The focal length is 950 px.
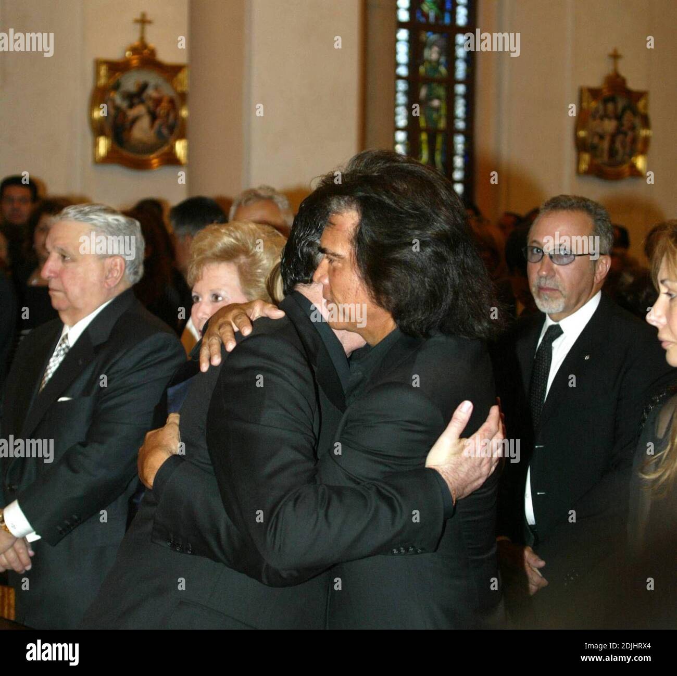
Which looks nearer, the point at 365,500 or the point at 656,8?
the point at 365,500

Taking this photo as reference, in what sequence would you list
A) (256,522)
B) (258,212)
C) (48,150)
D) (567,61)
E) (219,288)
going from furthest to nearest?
(567,61), (48,150), (258,212), (219,288), (256,522)

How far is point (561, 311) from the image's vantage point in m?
4.06

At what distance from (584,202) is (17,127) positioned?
23.4 feet

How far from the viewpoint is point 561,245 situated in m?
4.13

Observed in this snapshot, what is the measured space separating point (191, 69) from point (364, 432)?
8.36 m

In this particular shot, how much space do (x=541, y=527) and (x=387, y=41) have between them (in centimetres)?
1008

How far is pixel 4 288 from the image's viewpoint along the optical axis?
5.05 metres

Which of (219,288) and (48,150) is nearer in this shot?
(219,288)

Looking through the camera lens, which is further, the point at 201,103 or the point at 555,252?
the point at 201,103

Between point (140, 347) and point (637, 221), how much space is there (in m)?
10.7

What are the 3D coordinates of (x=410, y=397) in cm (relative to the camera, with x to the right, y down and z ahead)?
(17, 14, 223)

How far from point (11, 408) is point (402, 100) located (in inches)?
403

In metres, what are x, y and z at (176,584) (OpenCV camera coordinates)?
(-0.40, 0.60, 2.34)

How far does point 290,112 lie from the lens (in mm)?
9383

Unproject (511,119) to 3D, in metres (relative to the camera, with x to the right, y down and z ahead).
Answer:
(2.30, -2.91, 12.70)

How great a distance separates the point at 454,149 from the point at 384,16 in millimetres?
2091

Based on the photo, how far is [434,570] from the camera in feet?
7.48

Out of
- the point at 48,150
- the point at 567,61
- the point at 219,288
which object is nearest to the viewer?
the point at 219,288

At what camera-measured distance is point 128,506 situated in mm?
3465

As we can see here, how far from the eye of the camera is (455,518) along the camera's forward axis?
93.4 inches

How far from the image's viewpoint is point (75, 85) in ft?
32.6

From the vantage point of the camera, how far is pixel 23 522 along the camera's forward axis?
3.49 metres
